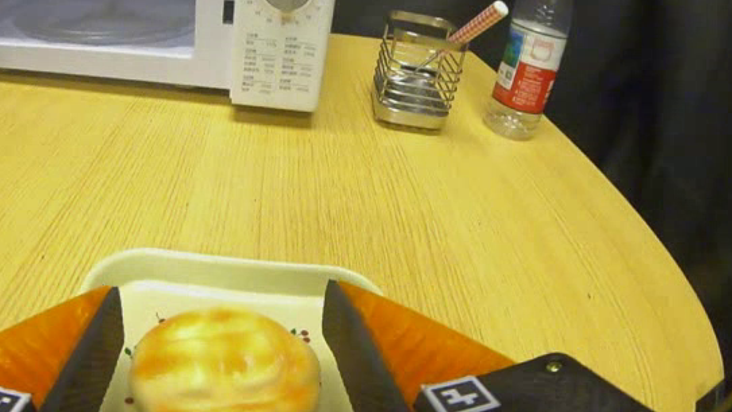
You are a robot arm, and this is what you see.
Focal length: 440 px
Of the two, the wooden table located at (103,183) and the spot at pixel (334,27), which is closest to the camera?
the wooden table located at (103,183)

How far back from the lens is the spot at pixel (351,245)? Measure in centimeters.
27.7 cm

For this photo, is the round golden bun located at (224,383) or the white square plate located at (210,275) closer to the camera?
the round golden bun

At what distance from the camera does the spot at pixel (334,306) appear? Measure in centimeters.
15.3 cm

